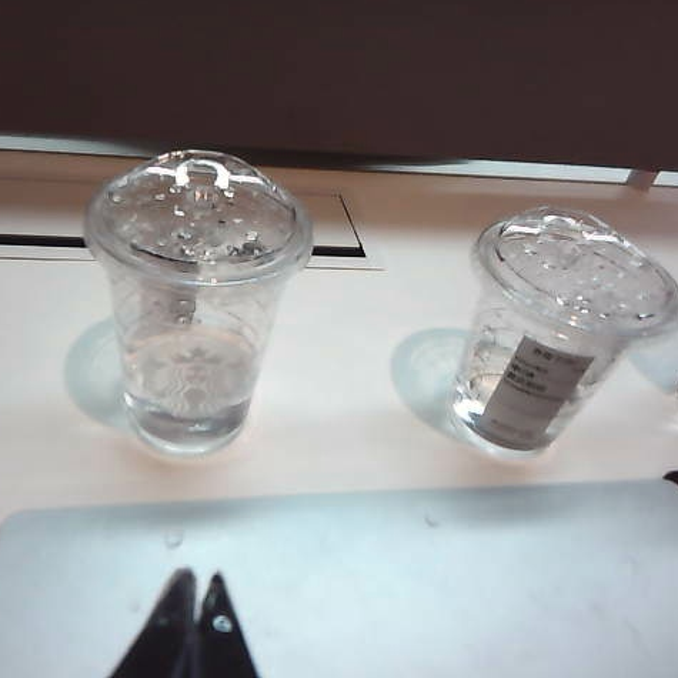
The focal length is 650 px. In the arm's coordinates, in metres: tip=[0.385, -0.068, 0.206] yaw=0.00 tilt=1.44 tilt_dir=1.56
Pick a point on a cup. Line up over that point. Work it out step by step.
Cup: pixel (196, 299)
Spot straight below the gripper: below the image
Offset right in the image ~ -0.014 m
Offset up in the image ~ 0.160 m
Image right, in the arm's axes = (cos(yaw), sin(yaw)) = (cos(0.00), sin(0.00)) = (1.000, 0.000)
Image up, in the arm's axes = (-sin(yaw), cos(yaw)) = (0.000, 1.000)
Move = offset right * image right + offset up * image up = -0.014 * (1.000, 0.000) + 0.160 * (0.000, 1.000) = (-0.014, 0.160) m
New position = tip + move = (0.385, -0.068) + (-0.014, 0.160) = (0.371, 0.092) m
Length of the move = sqrt((-0.014)**2 + 0.160**2) = 0.161 m
Lined up before moving (within 0.02 m)? 0.161 >= 0.02, so no
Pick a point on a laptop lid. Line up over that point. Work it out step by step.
Laptop lid: pixel (366, 578)
Spot straight below the gripper: below the image
Offset right in the image ~ 0.065 m
Offset up in the image ~ 0.104 m
Image right, in the arm's axes = (cos(yaw), sin(yaw)) = (cos(0.00), sin(0.00)) = (1.000, 0.000)
Image up, in the arm's axes = (-sin(yaw), cos(yaw)) = (0.000, 1.000)
Move = offset right * image right + offset up * image up = 0.065 * (1.000, 0.000) + 0.104 * (0.000, 1.000) = (0.065, 0.104) m
New position = tip + move = (0.385, -0.068) + (0.065, 0.104) = (0.450, 0.036) m
Length of the move = sqrt(0.065**2 + 0.104**2) = 0.123 m
Lined up before moving (within 0.02 m)? 0.123 >= 0.02, so no
